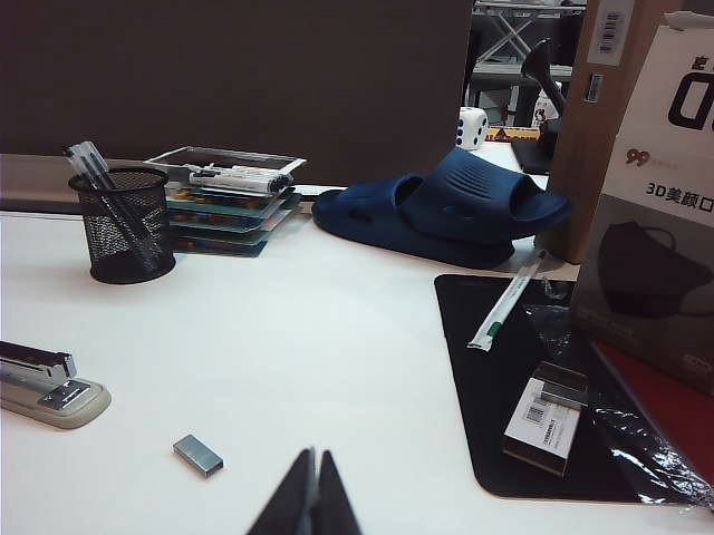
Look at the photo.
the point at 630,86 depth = 514 mm
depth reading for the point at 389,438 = 336 mm
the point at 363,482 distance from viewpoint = 303 mm
